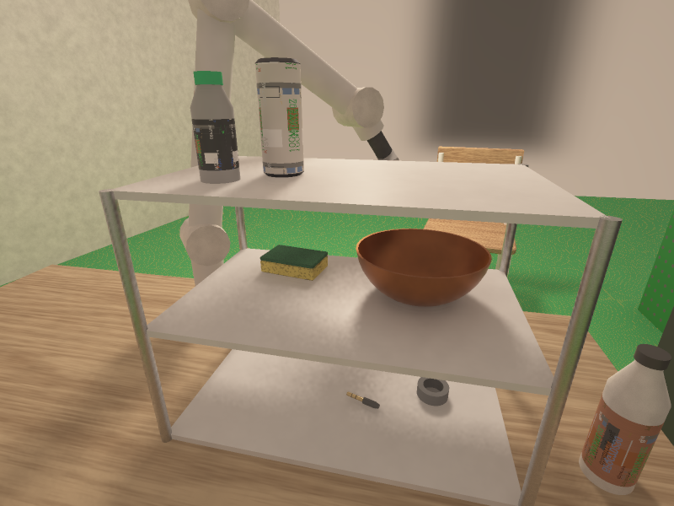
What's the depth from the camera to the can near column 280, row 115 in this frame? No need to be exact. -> 43 cm
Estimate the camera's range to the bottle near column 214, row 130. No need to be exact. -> 40 cm
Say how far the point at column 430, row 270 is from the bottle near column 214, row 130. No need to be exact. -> 38 cm
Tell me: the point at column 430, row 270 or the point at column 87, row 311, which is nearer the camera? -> The point at column 430, row 270
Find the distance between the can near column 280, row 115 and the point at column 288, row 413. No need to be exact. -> 43 cm
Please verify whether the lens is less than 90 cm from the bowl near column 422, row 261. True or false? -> True
